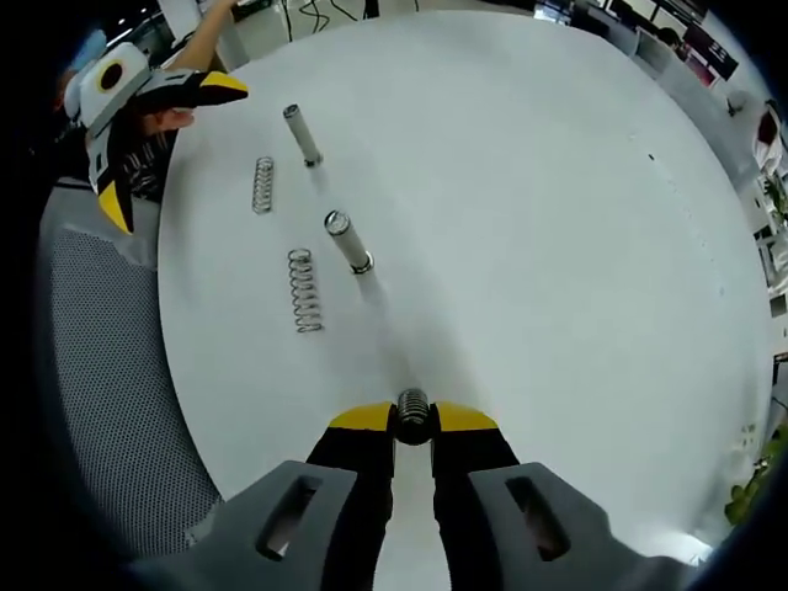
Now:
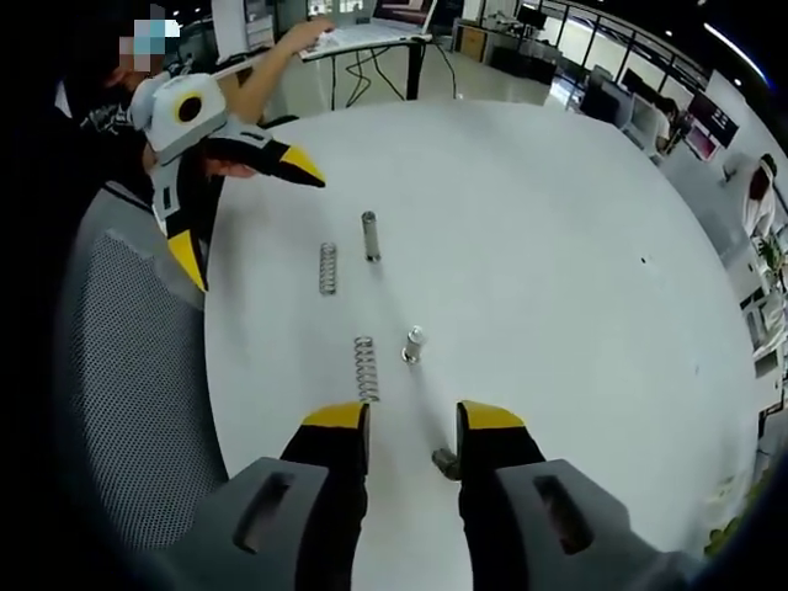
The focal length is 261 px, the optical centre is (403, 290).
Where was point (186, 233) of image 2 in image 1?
[112, 184]
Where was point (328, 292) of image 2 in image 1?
[263, 210]
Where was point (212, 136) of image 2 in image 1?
[139, 93]
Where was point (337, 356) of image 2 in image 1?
[274, 280]
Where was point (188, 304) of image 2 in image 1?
[144, 264]
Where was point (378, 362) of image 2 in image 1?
[319, 280]
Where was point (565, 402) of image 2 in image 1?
[577, 321]
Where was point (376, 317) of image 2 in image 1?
[316, 225]
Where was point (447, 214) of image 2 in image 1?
[404, 106]
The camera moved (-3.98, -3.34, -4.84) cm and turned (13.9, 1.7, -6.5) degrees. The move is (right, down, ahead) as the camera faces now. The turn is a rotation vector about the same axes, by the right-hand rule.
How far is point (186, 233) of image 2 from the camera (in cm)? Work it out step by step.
In image 1: (112, 184)
Lens distortion: too large to triangulate
Estimated depth ≈ 13.8 cm
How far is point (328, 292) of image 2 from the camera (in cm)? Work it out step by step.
In image 1: (263, 210)
Lens distortion: too large to triangulate
Estimated depth ≈ 23.5 cm
